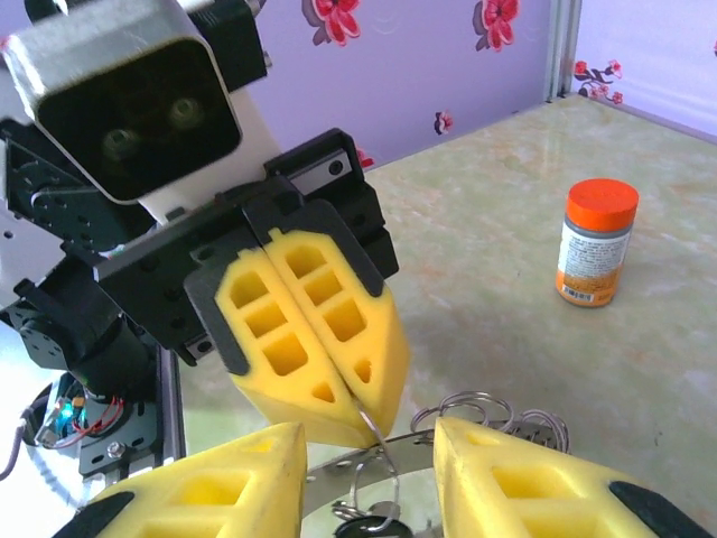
### With fingertips that can travel 0.6 meters in a straight line, would the gripper fail to reach the orange-capped bottle? Format: JSON
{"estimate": false}

### Would moving right or moving left take the gripper toward the white label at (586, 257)? Format: JSON
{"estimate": "right"}

